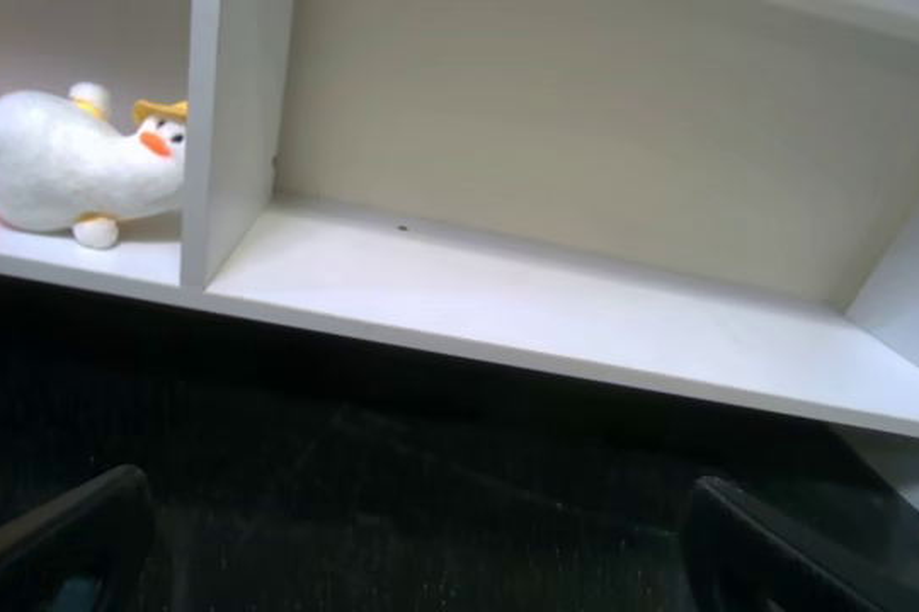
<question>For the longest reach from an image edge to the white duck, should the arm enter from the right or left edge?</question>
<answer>right</answer>
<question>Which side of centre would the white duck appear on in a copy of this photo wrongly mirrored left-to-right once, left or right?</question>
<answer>right</answer>
